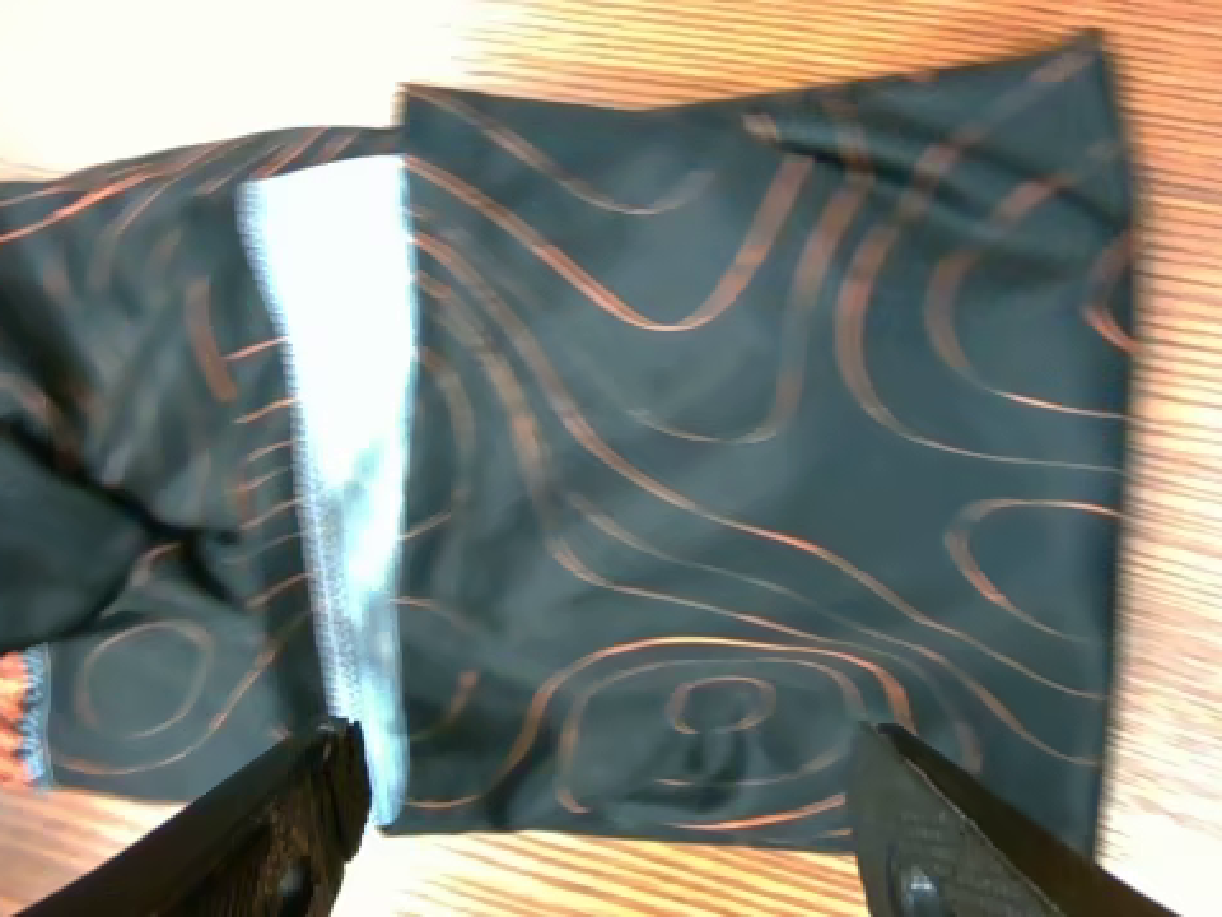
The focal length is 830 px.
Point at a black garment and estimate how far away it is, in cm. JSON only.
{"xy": [762, 487], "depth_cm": 19.6}
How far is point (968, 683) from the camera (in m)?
0.196
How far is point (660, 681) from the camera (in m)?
0.211
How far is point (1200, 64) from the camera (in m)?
0.165
